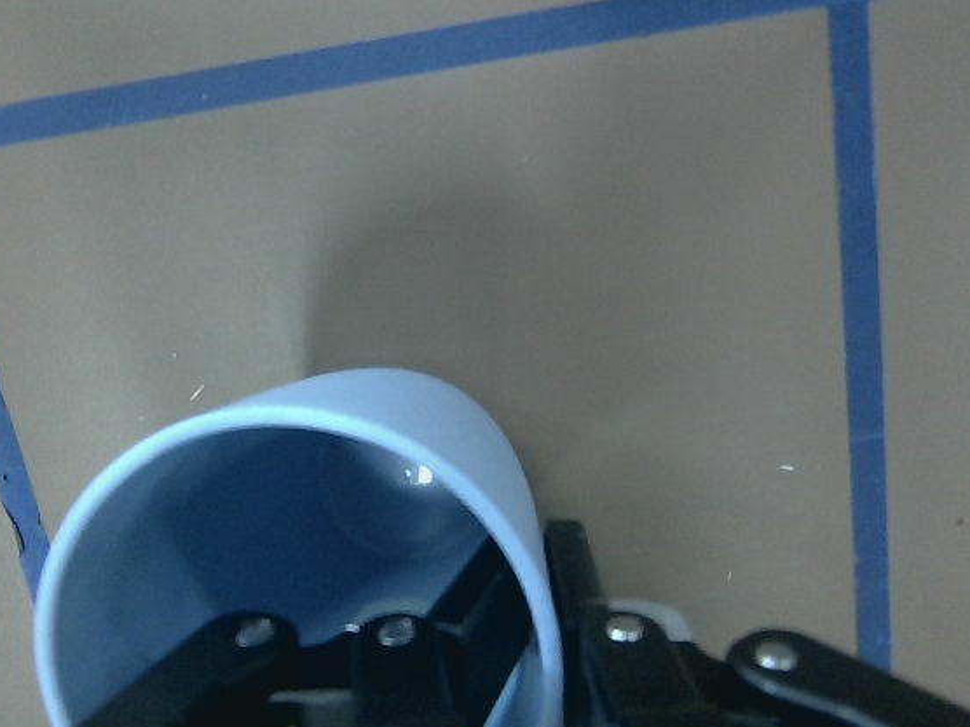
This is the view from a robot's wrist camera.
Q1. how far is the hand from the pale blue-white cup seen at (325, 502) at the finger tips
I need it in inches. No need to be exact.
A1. approx. 3 inches

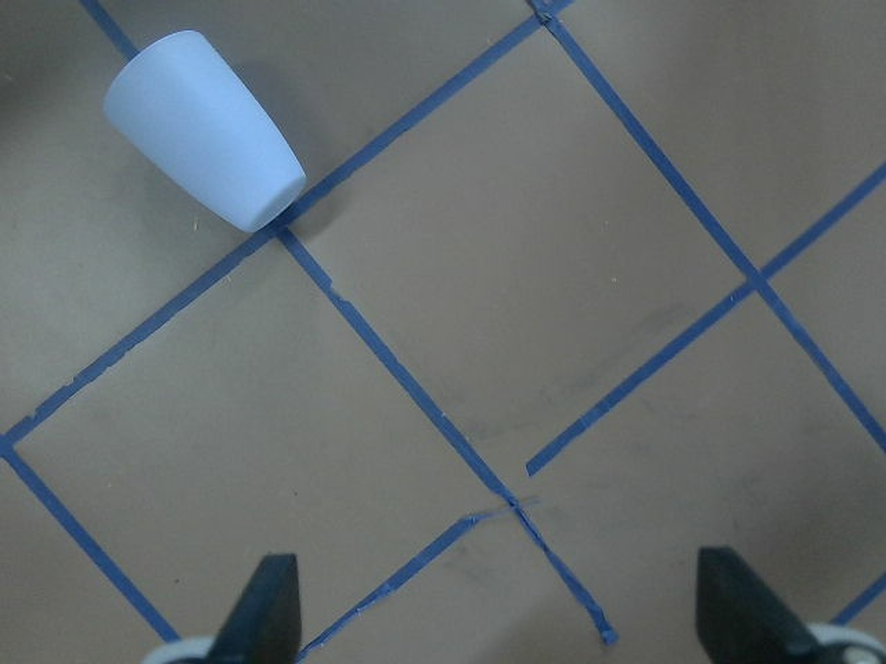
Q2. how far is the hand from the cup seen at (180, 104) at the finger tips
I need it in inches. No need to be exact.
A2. approx. 13 inches

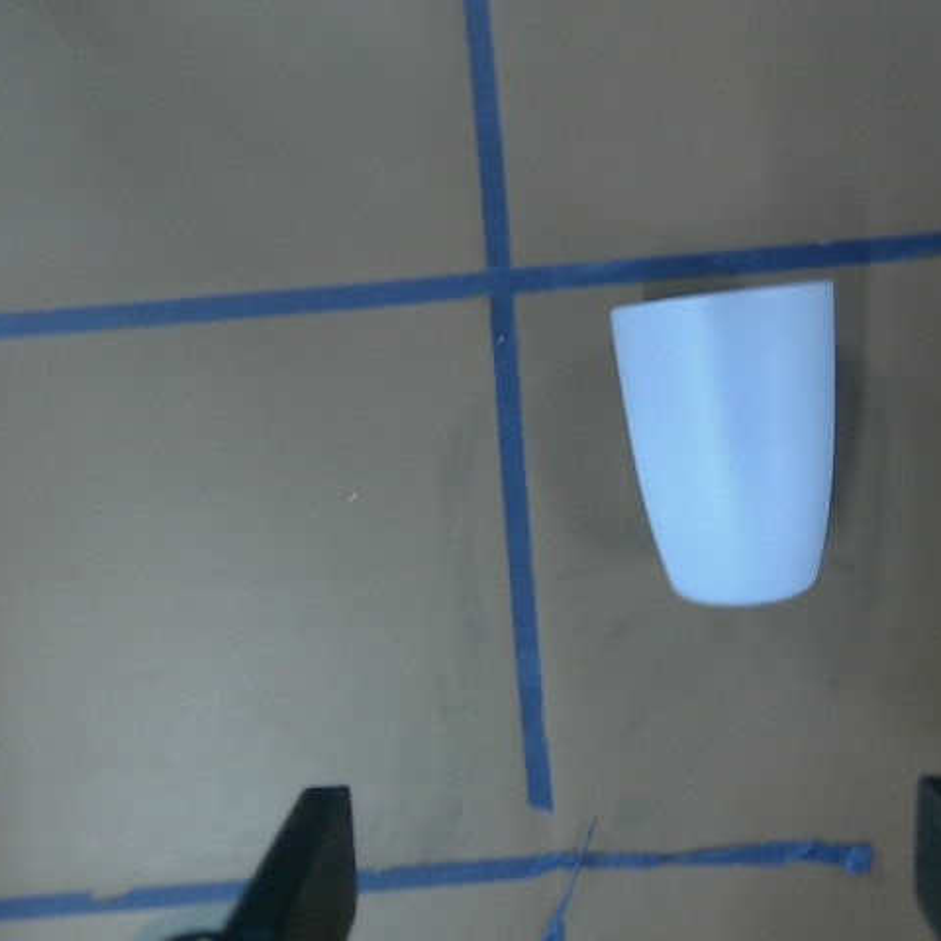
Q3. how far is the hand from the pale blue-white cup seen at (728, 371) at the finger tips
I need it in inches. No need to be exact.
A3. approx. 7 inches

